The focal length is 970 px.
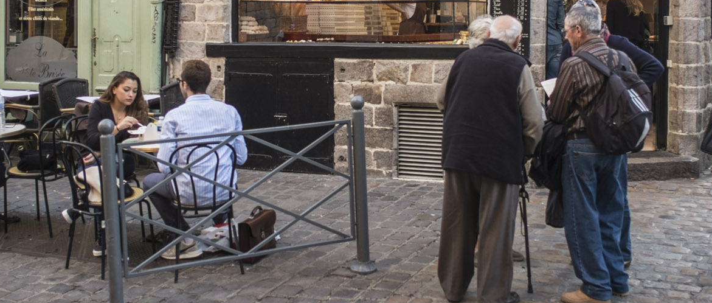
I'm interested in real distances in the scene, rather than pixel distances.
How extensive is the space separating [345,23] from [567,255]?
424cm

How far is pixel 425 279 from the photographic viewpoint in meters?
5.87

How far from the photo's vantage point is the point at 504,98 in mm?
5025

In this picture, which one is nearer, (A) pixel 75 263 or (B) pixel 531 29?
(A) pixel 75 263

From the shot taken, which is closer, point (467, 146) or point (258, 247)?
point (467, 146)

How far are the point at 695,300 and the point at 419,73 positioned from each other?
14.6ft

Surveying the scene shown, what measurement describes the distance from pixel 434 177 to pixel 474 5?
171cm

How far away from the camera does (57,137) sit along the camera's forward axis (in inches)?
333

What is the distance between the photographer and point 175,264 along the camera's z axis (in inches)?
230

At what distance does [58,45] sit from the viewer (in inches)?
452

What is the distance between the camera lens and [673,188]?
28.2ft

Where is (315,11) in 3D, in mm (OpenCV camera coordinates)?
(-409, -1439, 9958)

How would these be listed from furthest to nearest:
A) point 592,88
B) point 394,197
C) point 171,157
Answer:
point 394,197, point 171,157, point 592,88

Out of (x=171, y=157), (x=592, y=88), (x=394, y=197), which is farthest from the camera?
(x=394, y=197)

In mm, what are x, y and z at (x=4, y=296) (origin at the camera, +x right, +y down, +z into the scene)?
(-2059, 847, 5884)

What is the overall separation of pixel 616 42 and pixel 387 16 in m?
3.43

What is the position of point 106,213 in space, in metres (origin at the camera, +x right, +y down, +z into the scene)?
(-1.33, 0.33, 5.29)

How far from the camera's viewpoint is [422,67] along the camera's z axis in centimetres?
922

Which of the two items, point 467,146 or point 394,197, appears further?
point 394,197

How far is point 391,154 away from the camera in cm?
947

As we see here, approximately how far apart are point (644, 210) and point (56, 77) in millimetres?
6922

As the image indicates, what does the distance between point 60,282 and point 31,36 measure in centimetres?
629

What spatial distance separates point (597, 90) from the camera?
5.02 metres
